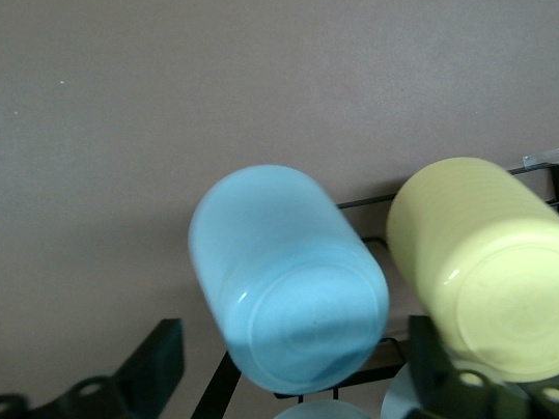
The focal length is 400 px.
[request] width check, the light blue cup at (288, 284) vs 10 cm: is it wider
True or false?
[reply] false
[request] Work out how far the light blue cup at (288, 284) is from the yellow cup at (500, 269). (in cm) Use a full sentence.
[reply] The real-world distance between the light blue cup at (288, 284) and the yellow cup at (500, 269) is approximately 6.8 cm.
